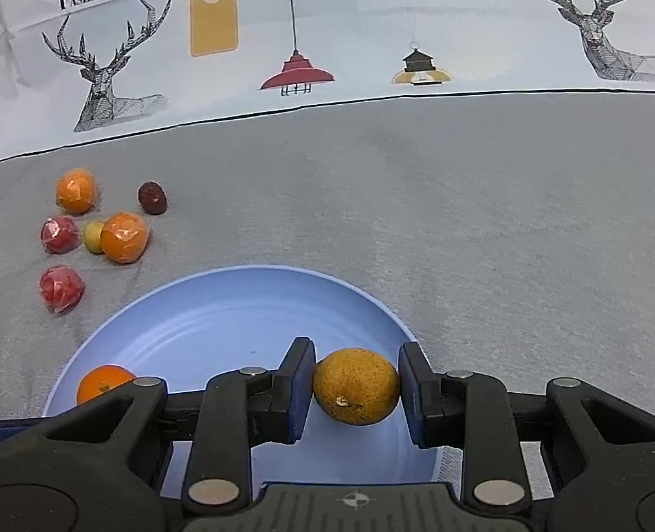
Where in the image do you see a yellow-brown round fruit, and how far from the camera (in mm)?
[355, 385], 129 mm

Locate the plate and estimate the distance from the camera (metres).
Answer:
(222,328), 0.273 metres

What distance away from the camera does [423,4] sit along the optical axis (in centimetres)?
49.9

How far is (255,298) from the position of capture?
0.909ft

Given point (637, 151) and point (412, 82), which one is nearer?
point (637, 151)

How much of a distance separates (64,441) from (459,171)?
34.2 centimetres

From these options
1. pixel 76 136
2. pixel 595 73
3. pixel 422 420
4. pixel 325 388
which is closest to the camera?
pixel 422 420

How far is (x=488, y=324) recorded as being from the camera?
255 millimetres

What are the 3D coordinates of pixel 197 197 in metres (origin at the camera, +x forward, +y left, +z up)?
(0.385, 0.108, 0.055)

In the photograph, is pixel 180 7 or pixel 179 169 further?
pixel 180 7

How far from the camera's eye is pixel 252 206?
364mm

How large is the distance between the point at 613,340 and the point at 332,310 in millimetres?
158

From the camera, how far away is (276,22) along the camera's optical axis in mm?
520

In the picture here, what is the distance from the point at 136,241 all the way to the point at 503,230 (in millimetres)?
259

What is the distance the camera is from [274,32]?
522 mm

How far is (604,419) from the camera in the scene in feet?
0.260

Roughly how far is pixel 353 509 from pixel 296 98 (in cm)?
48.1

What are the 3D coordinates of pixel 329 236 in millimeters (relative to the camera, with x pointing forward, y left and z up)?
(326, -1, 20)

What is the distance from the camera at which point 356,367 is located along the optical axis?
0.434 feet
